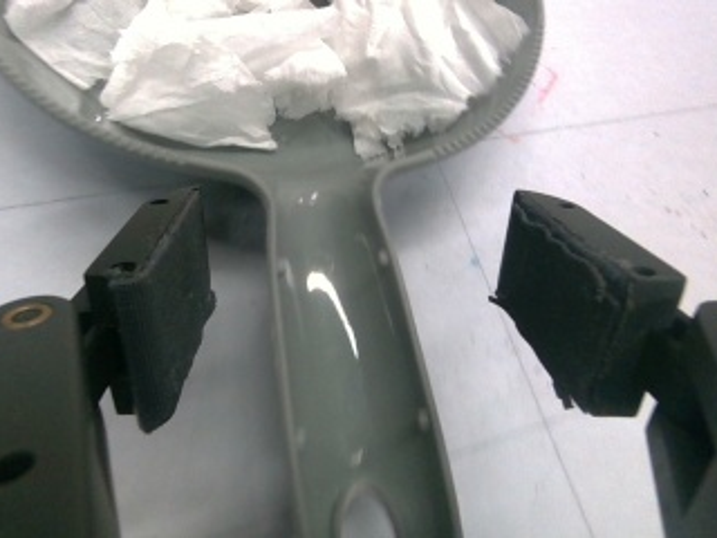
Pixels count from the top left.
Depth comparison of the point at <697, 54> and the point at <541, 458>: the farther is the point at <697, 54>.
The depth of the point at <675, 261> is 16.4 cm.
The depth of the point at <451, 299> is 13.9 cm.
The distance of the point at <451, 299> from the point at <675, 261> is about 8.1 cm.
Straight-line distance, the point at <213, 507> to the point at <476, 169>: 12.3 cm.
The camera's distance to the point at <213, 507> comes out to 10.7 cm.
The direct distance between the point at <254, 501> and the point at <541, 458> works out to 7.3 cm.
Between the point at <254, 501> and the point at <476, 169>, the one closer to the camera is the point at <254, 501>.
